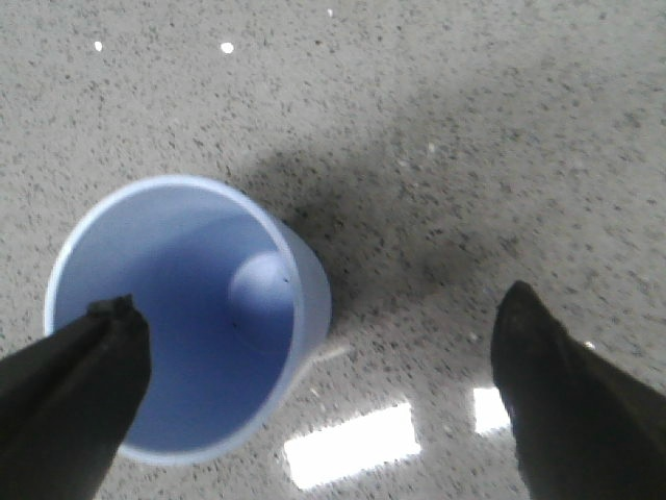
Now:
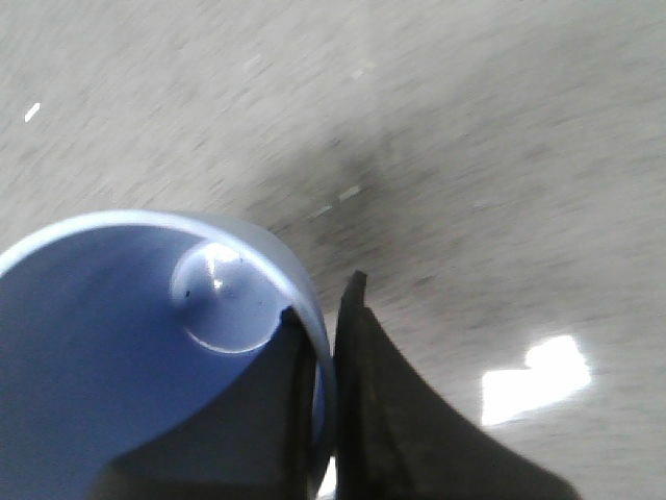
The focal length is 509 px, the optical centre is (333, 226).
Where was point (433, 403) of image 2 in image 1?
on the gripper
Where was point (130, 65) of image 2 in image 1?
out of view
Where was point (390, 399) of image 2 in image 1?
on the gripper
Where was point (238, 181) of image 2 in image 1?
[333, 122]
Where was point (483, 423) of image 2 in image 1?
hidden
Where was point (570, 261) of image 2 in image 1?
out of view
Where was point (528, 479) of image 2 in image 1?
on the gripper
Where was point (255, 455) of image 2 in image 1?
on the gripper
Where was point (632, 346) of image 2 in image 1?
out of view
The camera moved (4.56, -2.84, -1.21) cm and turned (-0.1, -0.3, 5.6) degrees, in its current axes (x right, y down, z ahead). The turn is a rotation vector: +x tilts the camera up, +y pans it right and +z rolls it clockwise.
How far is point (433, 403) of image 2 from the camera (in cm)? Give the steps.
Same point in image 1: it moves with the camera, so can't triangulate
Estimated depth ≈ 8.0 cm
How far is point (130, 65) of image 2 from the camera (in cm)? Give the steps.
Same point in image 1: out of view, so can't triangulate
Estimated depth ≈ 28.5 cm
